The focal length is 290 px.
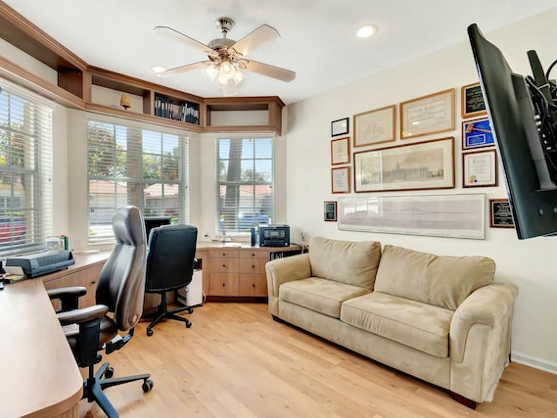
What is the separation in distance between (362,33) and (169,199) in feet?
9.62

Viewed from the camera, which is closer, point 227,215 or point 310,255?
point 310,255

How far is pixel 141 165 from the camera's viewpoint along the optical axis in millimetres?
3643

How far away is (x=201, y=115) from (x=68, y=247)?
231 cm

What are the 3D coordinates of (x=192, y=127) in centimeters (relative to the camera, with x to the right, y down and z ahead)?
(-118, -111, 394)

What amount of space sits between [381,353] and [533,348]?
1.21 metres

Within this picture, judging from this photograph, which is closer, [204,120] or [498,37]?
[498,37]

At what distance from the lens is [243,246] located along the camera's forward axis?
12.4 feet

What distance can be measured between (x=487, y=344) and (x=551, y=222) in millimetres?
1377

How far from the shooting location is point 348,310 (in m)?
2.43

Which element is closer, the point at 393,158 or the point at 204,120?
the point at 393,158

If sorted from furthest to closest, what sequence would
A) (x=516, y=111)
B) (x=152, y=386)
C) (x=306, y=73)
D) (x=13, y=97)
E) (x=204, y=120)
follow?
(x=204, y=120) → (x=306, y=73) → (x=13, y=97) → (x=152, y=386) → (x=516, y=111)

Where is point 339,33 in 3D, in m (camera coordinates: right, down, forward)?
(0.50, -1.46, 2.46)

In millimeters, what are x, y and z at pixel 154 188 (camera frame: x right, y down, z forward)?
(-1632, -271, 3768)

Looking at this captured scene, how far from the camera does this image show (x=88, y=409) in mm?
1748

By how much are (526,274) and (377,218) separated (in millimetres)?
1282

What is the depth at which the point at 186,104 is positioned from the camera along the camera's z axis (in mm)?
3905

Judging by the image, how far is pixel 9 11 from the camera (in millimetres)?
2056

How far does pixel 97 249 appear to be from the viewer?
10.6 feet

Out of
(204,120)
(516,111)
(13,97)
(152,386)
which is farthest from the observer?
(204,120)

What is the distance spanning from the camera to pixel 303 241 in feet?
13.1

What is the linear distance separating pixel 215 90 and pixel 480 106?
9.19ft

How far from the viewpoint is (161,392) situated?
6.37 ft
